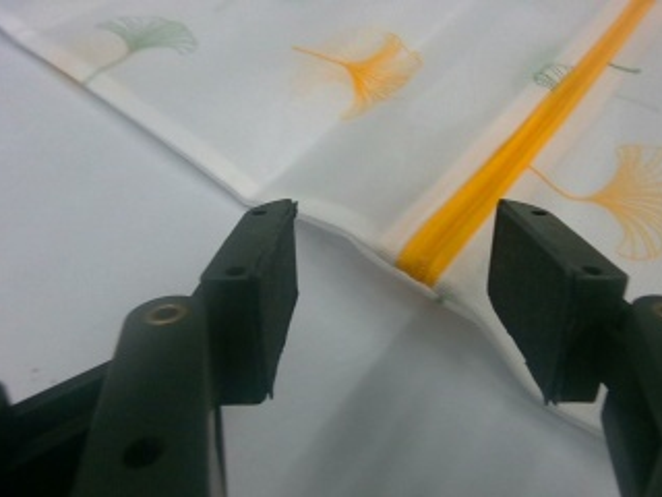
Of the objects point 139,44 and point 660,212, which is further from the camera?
point 139,44

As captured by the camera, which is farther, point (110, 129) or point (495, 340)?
point (110, 129)

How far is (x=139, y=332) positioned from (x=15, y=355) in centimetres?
11.7

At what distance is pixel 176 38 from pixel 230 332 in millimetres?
229

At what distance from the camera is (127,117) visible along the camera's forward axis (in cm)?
22.3

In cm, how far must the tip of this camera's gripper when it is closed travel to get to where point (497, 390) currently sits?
5.8

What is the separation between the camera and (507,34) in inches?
9.34

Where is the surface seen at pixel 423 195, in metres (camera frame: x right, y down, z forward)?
(0.037, -0.021, 0.178)

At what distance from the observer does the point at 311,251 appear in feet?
0.56

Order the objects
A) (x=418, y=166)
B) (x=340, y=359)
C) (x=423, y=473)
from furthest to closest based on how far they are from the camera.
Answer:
1. (x=418, y=166)
2. (x=340, y=359)
3. (x=423, y=473)

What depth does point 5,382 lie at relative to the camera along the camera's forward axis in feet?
0.50

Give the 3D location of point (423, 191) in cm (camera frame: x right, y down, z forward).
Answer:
(3.8, -2.3, 18.0)

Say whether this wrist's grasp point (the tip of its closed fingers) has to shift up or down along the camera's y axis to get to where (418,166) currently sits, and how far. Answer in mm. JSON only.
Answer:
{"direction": "up", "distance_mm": 37}

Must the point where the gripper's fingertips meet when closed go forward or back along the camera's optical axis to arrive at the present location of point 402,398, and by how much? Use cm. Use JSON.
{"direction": "forward", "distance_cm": 2.6}

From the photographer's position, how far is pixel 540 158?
0.18m

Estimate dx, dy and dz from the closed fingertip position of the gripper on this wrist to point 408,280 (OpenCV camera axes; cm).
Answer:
(0.9, 0.9, 4.9)

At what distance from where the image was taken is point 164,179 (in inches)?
7.81

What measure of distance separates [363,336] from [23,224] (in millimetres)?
146

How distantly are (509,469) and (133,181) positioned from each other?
180 millimetres

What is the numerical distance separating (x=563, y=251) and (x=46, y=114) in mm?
245

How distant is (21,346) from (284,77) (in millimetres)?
161

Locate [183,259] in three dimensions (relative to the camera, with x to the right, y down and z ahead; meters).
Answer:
(-0.055, 0.004, 0.174)

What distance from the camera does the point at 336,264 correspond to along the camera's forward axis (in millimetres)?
166

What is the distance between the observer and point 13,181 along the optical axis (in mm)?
206

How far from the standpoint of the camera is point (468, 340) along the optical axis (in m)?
0.14

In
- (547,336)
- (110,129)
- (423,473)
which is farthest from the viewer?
(110,129)

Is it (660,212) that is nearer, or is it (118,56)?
(660,212)
